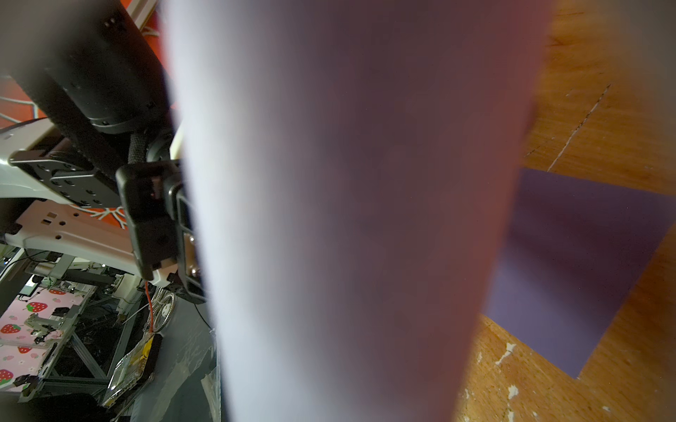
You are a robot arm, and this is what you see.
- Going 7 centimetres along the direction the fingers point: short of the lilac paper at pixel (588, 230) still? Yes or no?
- Yes.
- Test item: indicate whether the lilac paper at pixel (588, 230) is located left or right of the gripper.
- Right.
